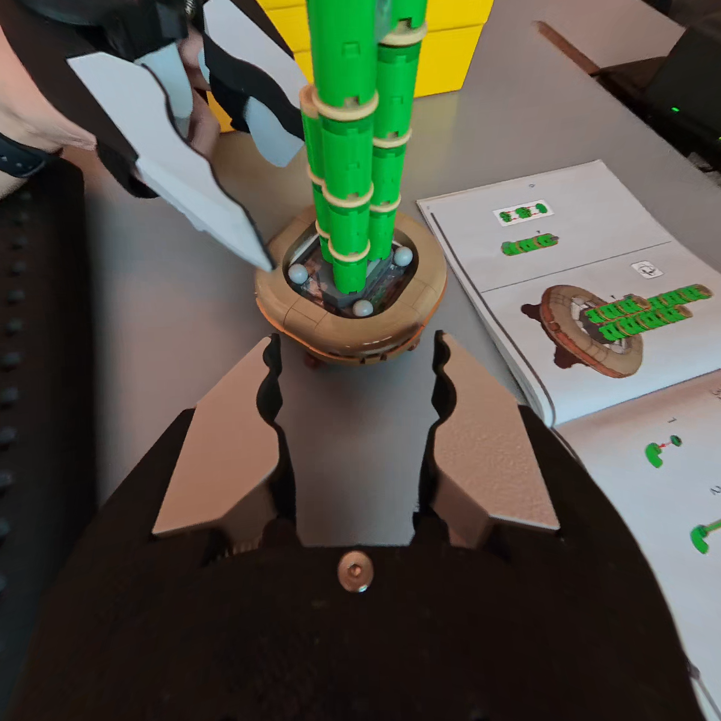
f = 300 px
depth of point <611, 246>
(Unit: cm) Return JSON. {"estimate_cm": 23.0}
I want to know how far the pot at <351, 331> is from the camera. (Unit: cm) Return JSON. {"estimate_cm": 14.0}
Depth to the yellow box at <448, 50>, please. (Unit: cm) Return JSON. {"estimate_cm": 27.6}
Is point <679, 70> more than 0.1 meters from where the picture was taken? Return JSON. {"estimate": true}
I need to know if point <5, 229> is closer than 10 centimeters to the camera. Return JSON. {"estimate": false}
